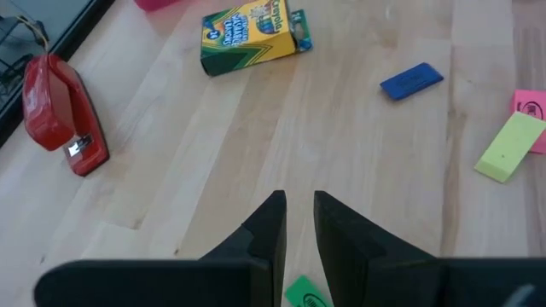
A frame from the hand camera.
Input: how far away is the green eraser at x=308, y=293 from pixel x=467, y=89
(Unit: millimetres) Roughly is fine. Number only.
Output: 204
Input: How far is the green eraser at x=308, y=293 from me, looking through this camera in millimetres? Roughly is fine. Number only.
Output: 181
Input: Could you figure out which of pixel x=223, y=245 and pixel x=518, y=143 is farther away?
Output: pixel x=518, y=143
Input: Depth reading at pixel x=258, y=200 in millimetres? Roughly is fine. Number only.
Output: 224
